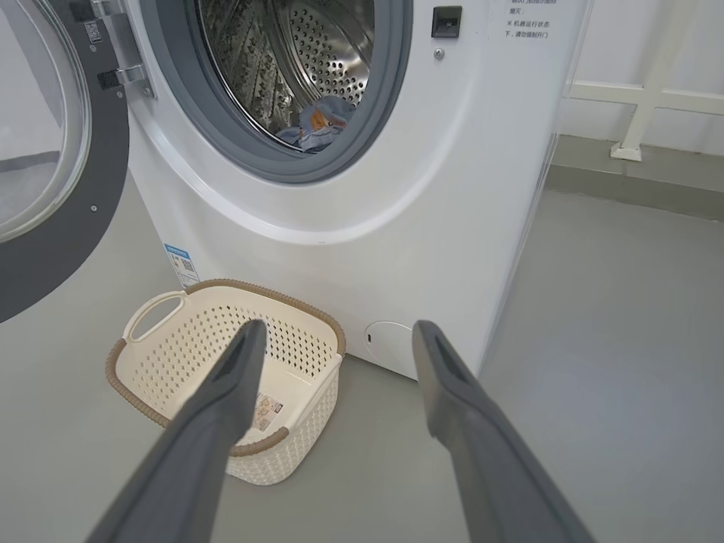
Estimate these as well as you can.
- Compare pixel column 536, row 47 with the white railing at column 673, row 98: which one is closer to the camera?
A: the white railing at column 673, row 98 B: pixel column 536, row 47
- B
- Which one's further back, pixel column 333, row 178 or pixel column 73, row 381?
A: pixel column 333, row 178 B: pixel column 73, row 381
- B
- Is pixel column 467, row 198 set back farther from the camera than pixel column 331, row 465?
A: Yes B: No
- B
